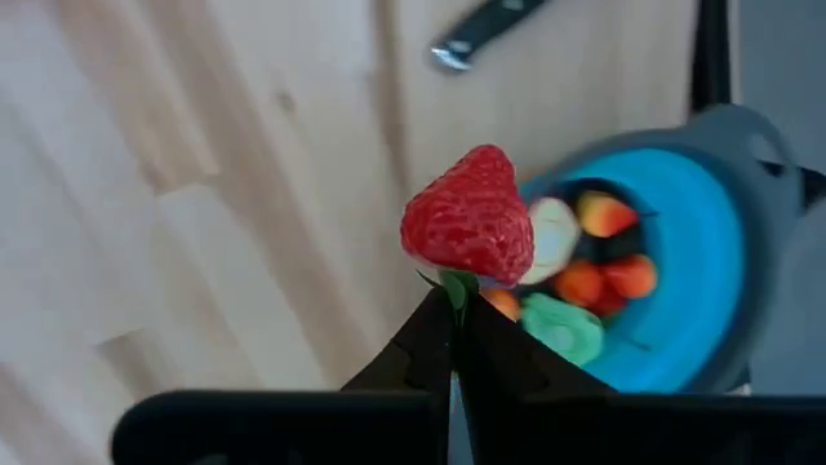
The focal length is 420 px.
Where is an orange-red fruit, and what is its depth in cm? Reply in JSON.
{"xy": [607, 215], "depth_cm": 27.0}
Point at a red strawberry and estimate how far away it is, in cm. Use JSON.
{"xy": [466, 221], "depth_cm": 9.5}
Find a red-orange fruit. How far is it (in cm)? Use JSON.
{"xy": [577, 283], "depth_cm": 28.9}
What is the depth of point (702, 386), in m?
0.262
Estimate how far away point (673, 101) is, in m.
0.287
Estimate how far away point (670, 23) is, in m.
0.267
